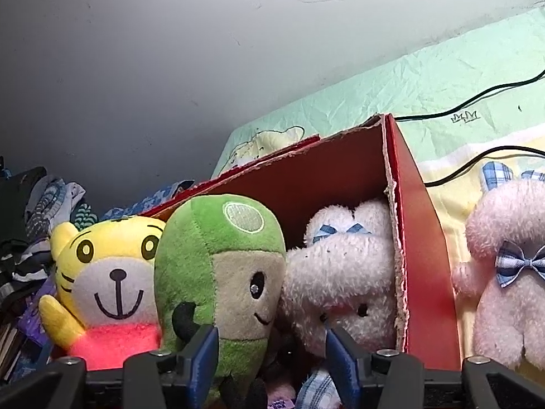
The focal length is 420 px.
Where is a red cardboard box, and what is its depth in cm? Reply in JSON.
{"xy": [353, 166], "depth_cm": 28.2}
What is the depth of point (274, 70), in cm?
62.1
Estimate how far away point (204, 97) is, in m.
0.679
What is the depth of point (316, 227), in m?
0.280
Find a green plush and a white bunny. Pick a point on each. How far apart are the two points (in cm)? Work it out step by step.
Green plush: pixel (220, 261), depth ≈ 20.6 cm
White bunny: pixel (524, 236), depth ≈ 21.3 cm
Difference in the image plane ≈ 17.4 cm
Depth difference = 21.3 − 20.6 = 0.7 cm
Straight-line distance = √(difference in the image plane² + depth difference²) = √(17.4² + 0.7²) = 17.4 cm
